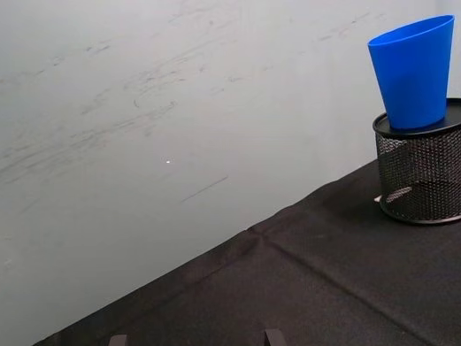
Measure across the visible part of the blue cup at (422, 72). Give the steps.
Actual span ≈ 9.0 cm
Edges: (409, 24), (435, 121)
Span in the image = √((435 − 409)² + (121 − 24)²) = 100 px
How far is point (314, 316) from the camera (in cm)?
29.2
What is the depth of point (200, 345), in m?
0.31
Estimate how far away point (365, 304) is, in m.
0.28
